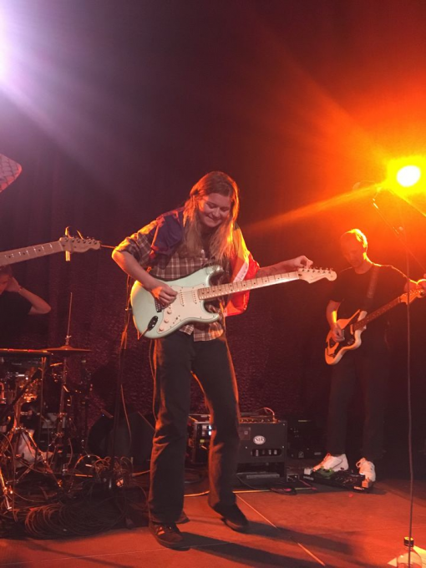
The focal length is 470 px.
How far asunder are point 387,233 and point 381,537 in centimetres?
360

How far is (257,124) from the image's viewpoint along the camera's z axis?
204 inches

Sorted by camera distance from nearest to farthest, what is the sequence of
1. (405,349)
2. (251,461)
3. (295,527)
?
(295,527) < (251,461) < (405,349)

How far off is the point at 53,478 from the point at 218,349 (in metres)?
1.67

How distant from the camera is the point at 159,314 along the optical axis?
8.31 feet

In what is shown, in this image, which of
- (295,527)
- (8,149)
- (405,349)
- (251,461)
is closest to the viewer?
(295,527)

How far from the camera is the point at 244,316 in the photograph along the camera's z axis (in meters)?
4.93

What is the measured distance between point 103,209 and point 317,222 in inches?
94.4

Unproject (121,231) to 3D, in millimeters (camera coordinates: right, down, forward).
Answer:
(-883, -504, 4574)

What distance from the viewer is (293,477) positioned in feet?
12.3

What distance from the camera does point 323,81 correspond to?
495 centimetres

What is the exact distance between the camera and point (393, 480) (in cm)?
379

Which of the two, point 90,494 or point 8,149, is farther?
point 8,149

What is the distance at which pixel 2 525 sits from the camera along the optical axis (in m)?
2.52

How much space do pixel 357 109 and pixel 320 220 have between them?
48.8 inches

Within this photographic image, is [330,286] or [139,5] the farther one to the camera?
[330,286]

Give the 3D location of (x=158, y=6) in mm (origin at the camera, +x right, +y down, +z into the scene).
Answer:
(-487, -2471, 4215)

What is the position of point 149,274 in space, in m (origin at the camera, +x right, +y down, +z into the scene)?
(-0.35, -0.05, 2.58)

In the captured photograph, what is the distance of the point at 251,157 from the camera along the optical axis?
5.20 m

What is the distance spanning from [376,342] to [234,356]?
1440 millimetres

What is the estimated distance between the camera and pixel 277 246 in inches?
203

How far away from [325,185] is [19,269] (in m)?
3.37

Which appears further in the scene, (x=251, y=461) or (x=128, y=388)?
(x=128, y=388)
